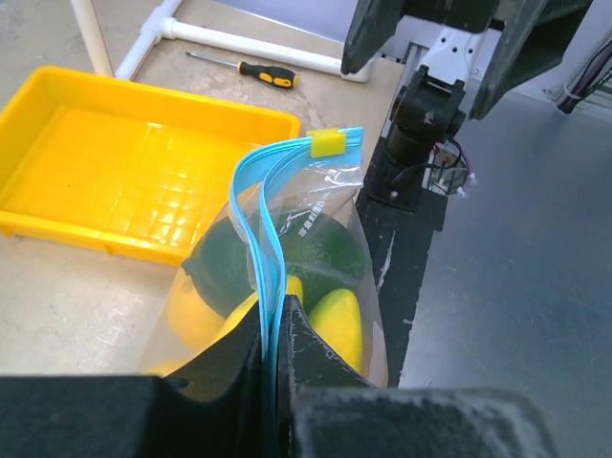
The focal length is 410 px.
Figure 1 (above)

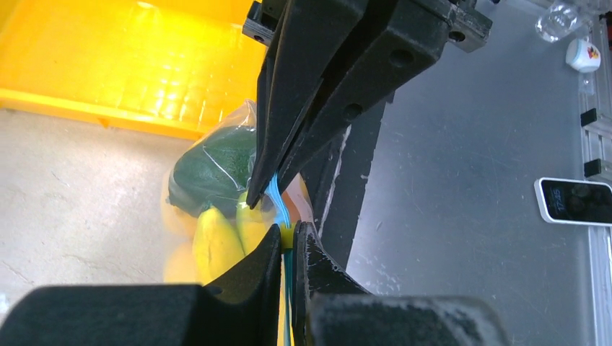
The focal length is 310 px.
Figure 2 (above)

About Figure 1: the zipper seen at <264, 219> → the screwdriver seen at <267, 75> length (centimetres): 58.9
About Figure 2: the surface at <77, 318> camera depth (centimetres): 3.0
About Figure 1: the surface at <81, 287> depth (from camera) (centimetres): 46.6
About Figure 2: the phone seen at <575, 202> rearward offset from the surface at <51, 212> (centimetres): 15.0
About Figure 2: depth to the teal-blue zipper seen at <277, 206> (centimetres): 15.4
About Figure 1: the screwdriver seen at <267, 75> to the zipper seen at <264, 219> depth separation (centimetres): 53.2
